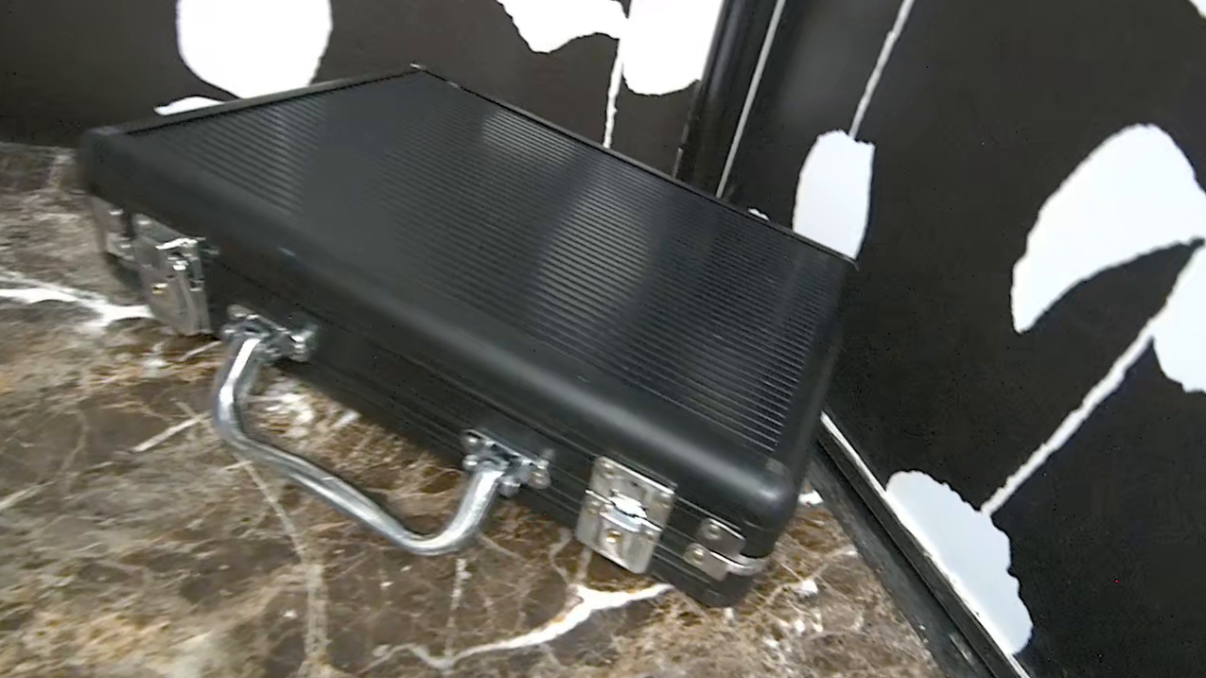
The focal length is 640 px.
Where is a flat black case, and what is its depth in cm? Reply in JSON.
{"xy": [526, 280], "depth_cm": 24.9}
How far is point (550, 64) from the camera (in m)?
0.444
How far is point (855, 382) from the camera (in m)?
0.415
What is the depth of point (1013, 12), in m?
0.308
